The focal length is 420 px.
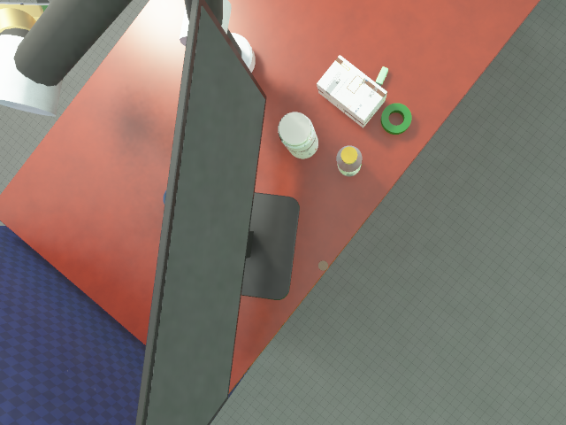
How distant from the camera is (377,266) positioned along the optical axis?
158.2cm

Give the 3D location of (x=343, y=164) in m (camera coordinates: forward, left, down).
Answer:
(0.768, -0.113, -0.090)

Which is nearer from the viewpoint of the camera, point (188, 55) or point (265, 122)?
point (188, 55)

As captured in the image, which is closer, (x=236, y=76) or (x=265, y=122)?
(x=236, y=76)

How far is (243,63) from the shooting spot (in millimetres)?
641

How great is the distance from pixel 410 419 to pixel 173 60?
1.464 meters

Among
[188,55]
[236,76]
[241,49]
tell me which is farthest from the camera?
[241,49]

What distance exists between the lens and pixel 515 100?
1.517m

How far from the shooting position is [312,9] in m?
0.893

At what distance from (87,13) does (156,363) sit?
399 mm

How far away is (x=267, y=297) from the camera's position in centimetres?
87.9

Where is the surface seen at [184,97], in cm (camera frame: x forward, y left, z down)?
(45.5, 10.4, -12.2)

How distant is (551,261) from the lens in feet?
4.850

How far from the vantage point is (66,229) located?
3.170 ft

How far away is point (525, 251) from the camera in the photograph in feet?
4.902

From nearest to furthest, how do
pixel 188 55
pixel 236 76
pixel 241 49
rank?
pixel 188 55
pixel 236 76
pixel 241 49

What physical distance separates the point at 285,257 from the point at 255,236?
0.077 meters

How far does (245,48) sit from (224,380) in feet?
2.150

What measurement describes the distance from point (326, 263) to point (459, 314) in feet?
3.014

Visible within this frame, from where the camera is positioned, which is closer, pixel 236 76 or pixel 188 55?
pixel 188 55

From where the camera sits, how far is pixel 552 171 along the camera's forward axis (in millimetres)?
1488

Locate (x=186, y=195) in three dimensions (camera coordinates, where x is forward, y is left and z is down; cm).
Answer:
(48.7, 11.0, -2.0)

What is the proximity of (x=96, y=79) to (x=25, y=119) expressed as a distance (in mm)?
1092
